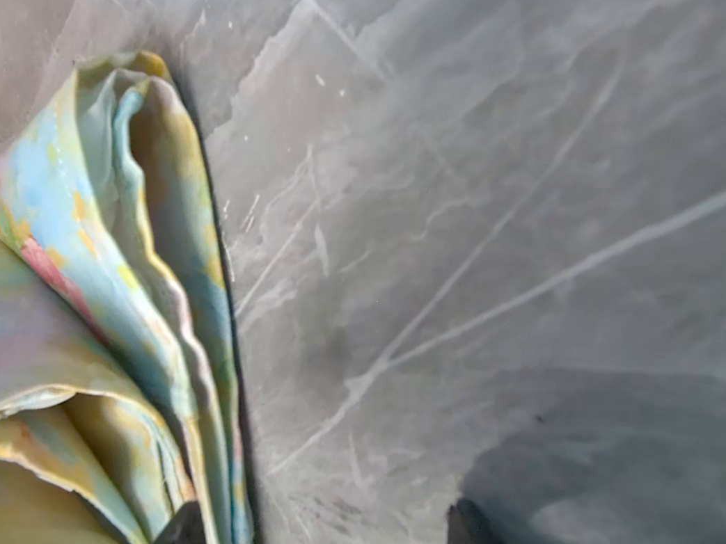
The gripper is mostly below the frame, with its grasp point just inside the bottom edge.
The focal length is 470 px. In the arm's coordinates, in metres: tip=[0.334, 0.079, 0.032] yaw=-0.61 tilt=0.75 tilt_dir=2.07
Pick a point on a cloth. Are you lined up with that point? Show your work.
Cloth: pixel (99, 278)
Going straight down, the gripper lands at: (375, 478)
Error right in the picture ≈ -0.082 m
Error up in the picture ≈ 0.038 m
Picture right, in the arm's axes = (cos(yaw), sin(yaw)) = (cos(-0.61), sin(-0.61)) = (0.820, -0.573)
Picture up, in the arm's axes = (-sin(yaw), cos(yaw)) = (0.573, 0.820)
Move = error right · picture right + error up · picture up = -0.082 · (0.820, -0.573) + 0.038 · (0.573, 0.820) = (-0.045, 0.078) m
New position = tip + move = (0.334, 0.079) + (-0.045, 0.078) = (0.289, 0.157) m
Distance to move = √((-0.045)² + 0.078²) = 0.090 m
Lined up (within 0.02 m)? 0.090 ≥ 0.02, so no
